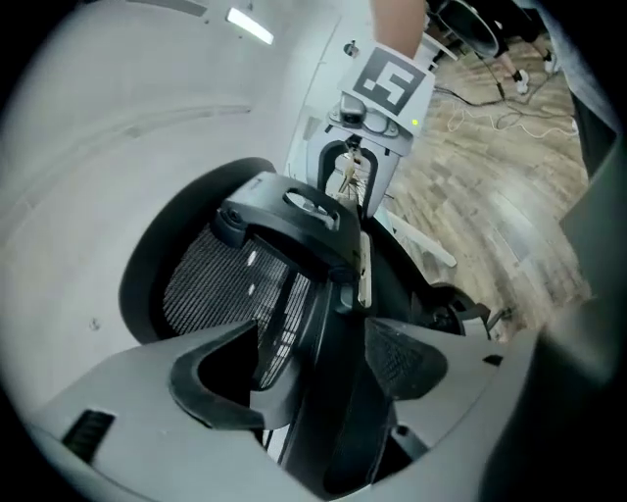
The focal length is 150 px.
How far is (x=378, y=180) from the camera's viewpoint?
0.172 meters

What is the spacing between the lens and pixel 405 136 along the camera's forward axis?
0.136 metres

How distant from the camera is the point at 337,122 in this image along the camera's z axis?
0.511 ft

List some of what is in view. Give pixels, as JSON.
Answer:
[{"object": "black mesh-backed office chair", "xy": [293, 256]}]

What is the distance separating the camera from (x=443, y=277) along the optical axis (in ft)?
3.604

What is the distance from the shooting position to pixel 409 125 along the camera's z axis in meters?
0.114

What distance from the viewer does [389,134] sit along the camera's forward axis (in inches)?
5.48
